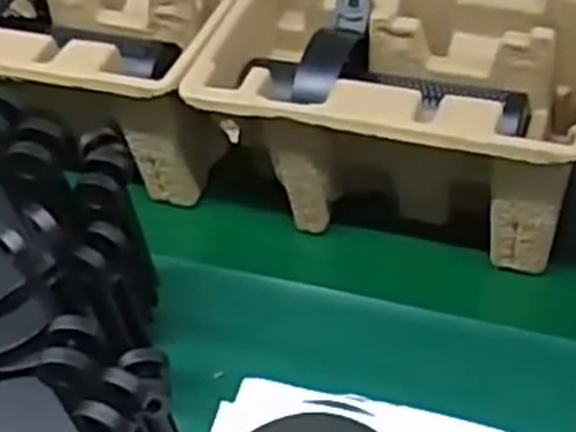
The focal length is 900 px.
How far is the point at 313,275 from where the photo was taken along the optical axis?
0.576m

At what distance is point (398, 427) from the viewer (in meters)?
0.402

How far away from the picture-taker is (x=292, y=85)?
0.517 m

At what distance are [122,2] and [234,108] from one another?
0.582 ft

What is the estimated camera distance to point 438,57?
56.7 cm

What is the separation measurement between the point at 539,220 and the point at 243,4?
0.222m

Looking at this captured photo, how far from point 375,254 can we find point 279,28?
0.161 m

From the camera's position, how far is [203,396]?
485mm

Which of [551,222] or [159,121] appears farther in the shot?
[159,121]

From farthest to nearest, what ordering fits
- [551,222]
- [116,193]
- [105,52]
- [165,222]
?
1. [165,222]
2. [105,52]
3. [551,222]
4. [116,193]

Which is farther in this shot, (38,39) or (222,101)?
(38,39)

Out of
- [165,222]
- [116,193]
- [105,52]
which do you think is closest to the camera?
[116,193]

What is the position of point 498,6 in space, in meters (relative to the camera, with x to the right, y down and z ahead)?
(0.128, -0.127, 0.552)

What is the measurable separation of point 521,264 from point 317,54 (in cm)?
17.0

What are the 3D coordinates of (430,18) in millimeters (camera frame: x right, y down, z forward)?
(89, -122, 566)

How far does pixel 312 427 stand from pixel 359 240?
184 mm

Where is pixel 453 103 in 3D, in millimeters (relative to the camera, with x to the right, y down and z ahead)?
(86, -58, 471)

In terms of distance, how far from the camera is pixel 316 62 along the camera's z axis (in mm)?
523

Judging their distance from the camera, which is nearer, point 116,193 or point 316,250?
point 116,193

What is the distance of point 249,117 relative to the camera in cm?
50.6

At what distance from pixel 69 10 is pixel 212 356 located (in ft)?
0.886

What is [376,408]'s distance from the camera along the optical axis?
0.412 m

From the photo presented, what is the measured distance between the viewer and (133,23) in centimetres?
62.7
